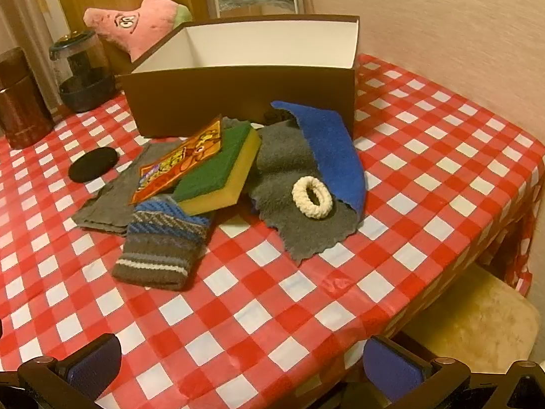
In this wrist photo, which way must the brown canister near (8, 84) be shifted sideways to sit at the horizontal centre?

right

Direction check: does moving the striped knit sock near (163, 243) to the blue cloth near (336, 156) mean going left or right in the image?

right

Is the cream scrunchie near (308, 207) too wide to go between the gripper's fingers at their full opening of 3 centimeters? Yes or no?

Yes

